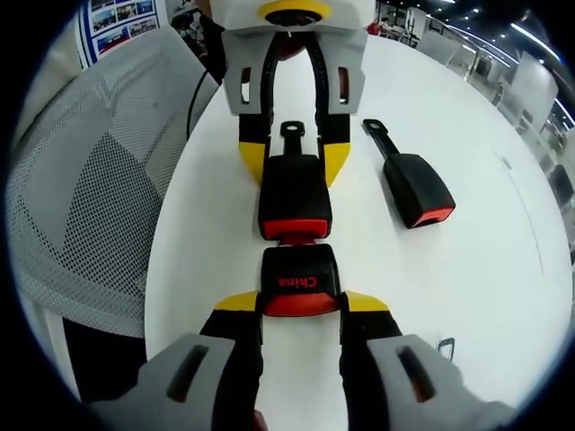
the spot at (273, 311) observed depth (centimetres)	10.1
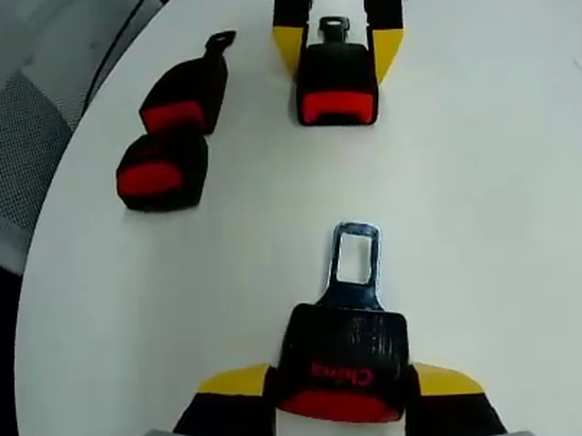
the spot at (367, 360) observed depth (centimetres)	10.3
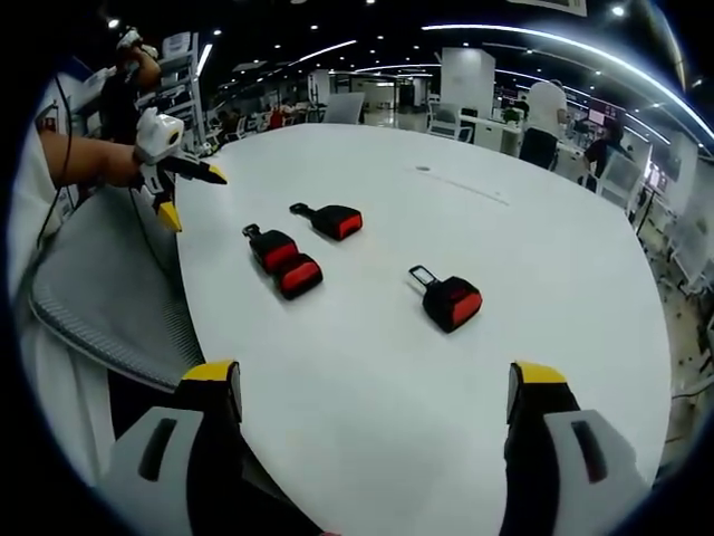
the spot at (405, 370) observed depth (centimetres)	19.6
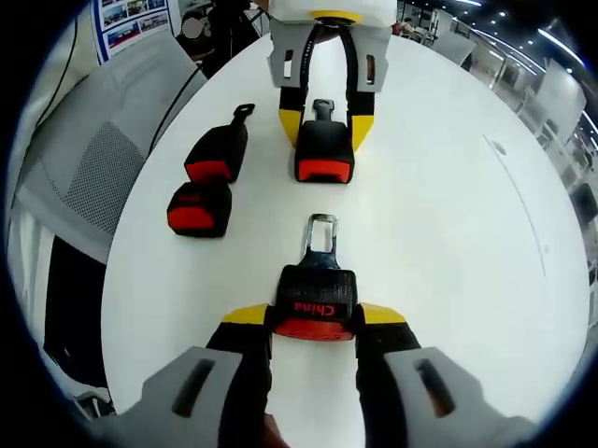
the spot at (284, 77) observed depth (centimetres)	12.9
